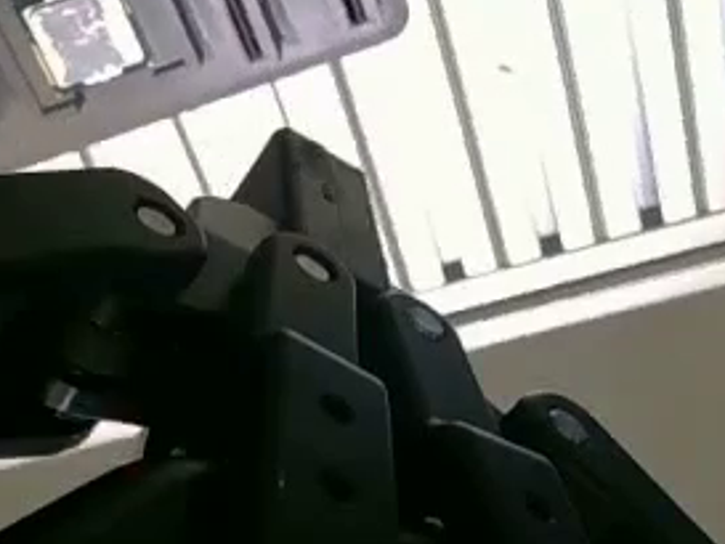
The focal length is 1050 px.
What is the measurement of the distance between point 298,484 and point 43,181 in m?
0.044

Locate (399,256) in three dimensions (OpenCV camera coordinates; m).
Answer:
(0.014, -0.007, 0.426)

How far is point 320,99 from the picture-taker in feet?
1.261

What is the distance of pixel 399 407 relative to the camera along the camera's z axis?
0.109 metres

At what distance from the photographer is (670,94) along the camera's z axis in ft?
1.286

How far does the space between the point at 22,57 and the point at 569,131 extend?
201mm

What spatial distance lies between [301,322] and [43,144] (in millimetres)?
299

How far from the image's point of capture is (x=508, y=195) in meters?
0.412

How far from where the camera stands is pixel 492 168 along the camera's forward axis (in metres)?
0.405

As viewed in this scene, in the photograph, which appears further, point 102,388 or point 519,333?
point 519,333

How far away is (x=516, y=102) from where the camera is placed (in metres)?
0.391

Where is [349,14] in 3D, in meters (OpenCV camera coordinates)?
(-0.005, -0.083, 0.337)

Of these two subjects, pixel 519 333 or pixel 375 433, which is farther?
pixel 519 333

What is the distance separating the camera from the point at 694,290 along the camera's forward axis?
435 millimetres

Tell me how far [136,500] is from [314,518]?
1.4 cm

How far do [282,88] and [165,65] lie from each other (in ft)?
0.152

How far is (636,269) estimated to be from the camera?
0.436m

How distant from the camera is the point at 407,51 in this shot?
0.376m

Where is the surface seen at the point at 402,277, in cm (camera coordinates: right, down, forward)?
(1.5, 0.2, 43.2)
